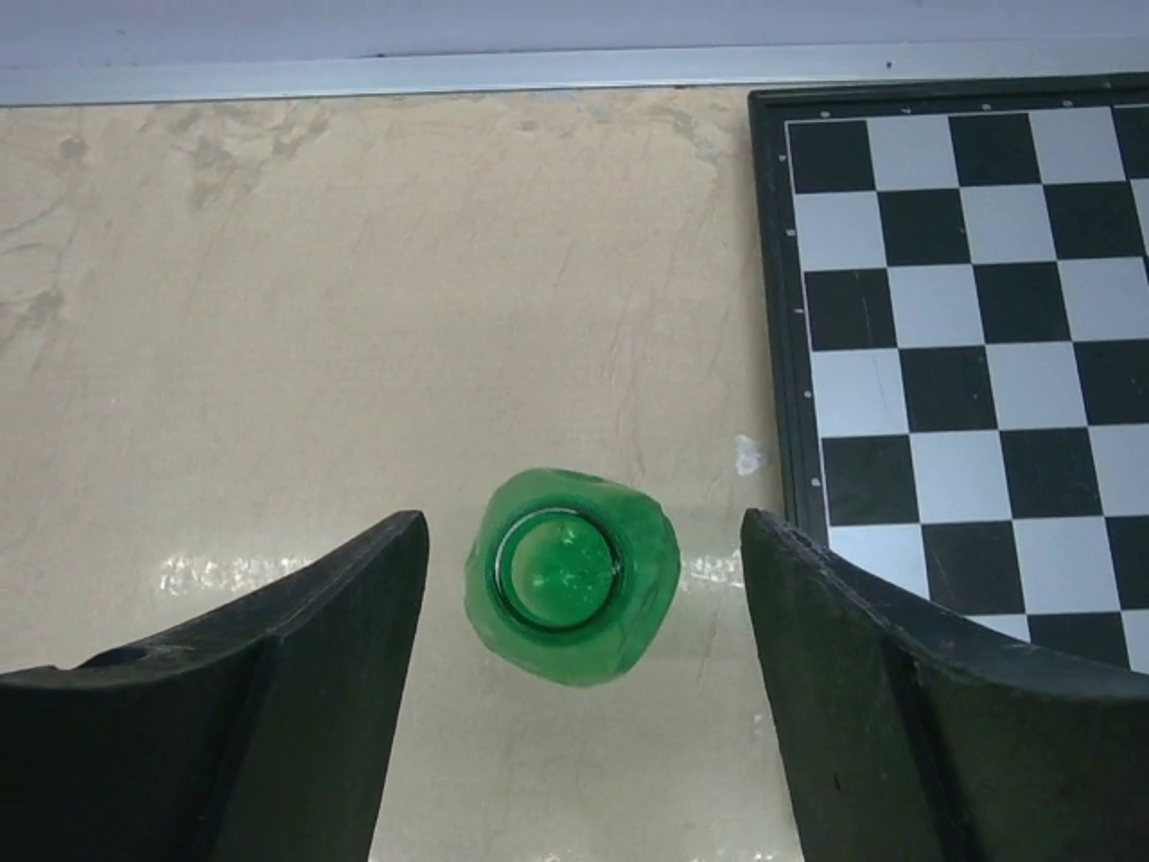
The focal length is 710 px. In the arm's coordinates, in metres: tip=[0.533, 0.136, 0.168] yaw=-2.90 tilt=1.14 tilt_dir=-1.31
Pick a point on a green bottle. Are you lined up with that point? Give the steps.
Green bottle: at (571, 564)
Going straight down, the gripper lands at: (582, 526)
Error right in the picture ~ -0.001 m
Error up in the picture ~ -0.009 m
Picture right, in the arm's axes = (cos(yaw), sin(yaw)) = (cos(-2.90), sin(-2.90)) = (-0.971, -0.239)
Picture up, in the arm's axes = (-sin(yaw), cos(yaw)) = (0.239, -0.971)
Move = error right * picture right + error up * picture up = -0.001 * (-0.971, -0.239) + (-0.009) * (0.239, -0.971) = (-0.001, 0.009) m
New position = tip + move = (0.533, 0.136) + (-0.001, 0.009) = (0.532, 0.145) m
Length of the move = sqrt((-0.001)**2 + 0.009**2) = 0.009 m
Lined up (within 0.02 m)? 0.009 < 0.02, so yes
